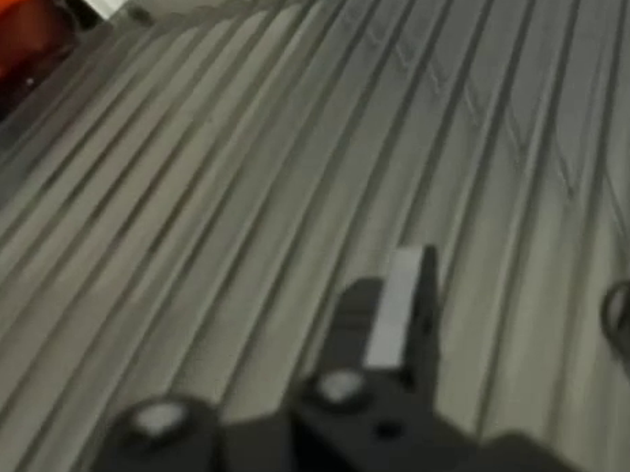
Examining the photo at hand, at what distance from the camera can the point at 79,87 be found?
1.025 feet

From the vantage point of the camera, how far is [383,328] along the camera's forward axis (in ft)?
0.435

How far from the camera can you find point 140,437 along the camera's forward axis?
11.0cm

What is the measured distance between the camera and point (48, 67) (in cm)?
37.7

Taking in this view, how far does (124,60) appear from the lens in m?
0.317

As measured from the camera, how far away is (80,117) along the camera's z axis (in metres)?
0.297

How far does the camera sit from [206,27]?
31.3cm

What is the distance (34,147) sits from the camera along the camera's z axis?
0.294 m

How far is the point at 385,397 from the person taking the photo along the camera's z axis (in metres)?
0.116
